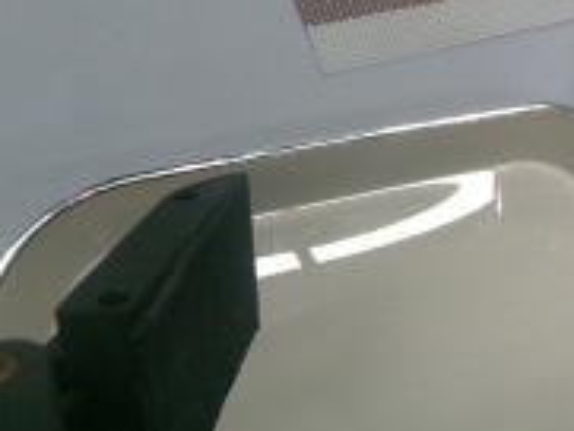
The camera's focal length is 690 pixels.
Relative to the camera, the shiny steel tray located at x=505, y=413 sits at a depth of sixteen centimetres.
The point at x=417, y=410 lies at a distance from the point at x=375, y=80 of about nine centimetres.
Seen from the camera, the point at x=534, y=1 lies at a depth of twenty centimetres.
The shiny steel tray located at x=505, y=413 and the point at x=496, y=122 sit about seven centimetres from each other.
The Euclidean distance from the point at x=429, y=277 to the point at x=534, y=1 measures ten centimetres.
